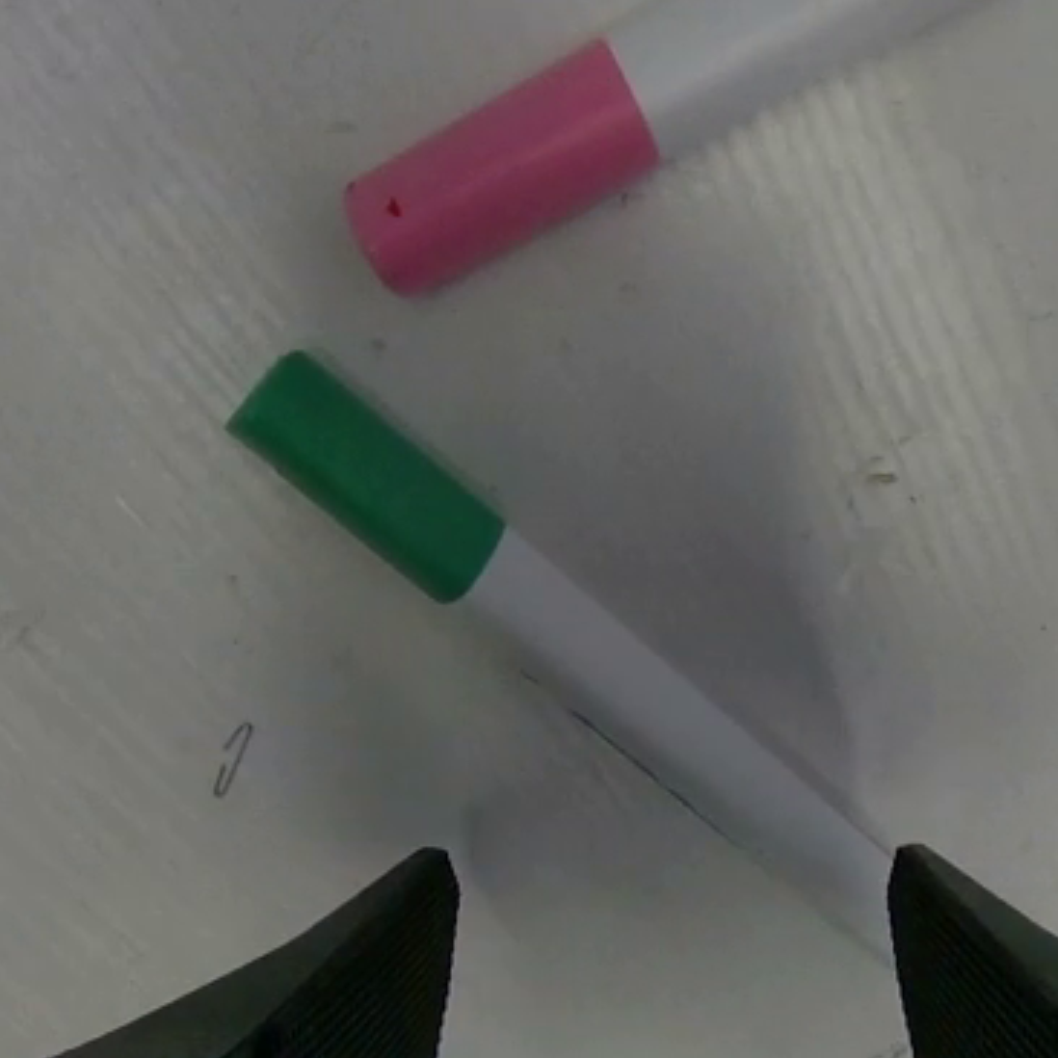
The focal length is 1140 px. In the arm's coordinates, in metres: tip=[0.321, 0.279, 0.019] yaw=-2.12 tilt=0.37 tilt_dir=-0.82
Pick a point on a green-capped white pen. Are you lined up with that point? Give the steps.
Green-capped white pen: pixel (602, 666)
Going straight down, the gripper lands at: (664, 792)
Gap right in the image ≈ -0.008 m
Gap up in the image ≈ 0.020 m
Image right, in the arm's axes = (cos(yaw), sin(yaw)) = (cos(-2.12), sin(-2.12)) = (-0.522, -0.853)
Image up, in the arm's axes = (-sin(yaw), cos(yaw)) = (0.853, -0.522)
Move = gap right * image right + gap up * image up = -0.008 * (-0.522, -0.853) + 0.020 * (0.853, -0.522) = (0.021, -0.004) m
Goal = tip + move = (0.321, 0.279) + (0.021, -0.004) = (0.342, 0.275) m
Distance to move = sqrt(0.021^2 + (-0.004)^2) = 0.021 m
Lined up (within 0.02 m)? 0.021 >= 0.02, so no
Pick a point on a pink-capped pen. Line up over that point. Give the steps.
Pink-capped pen: pixel (573, 131)
Going straight down, the gripper lands at: (664, 792)
Gap right in the image ≈ -0.008 m
Gap up in the image ≈ 0.083 m
Image right, in the arm's axes = (cos(yaw), sin(yaw)) = (cos(-2.12), sin(-2.12)) = (-0.522, -0.853)
Image up, in the arm's axes = (-sin(yaw), cos(yaw)) = (0.853, -0.522)
Move = gap right * image right + gap up * image up = -0.008 * (-0.522, -0.853) + 0.083 * (0.853, -0.522) = (0.075, -0.037) m
Goal = tip + move = (0.321, 0.279) + (0.075, -0.037) = (0.396, 0.242) m
Distance to move = sqrt(0.075^2 + (-0.037)^2) = 0.084 m
Already lined up (within 0.02 m)? 0.084 >= 0.02, so no
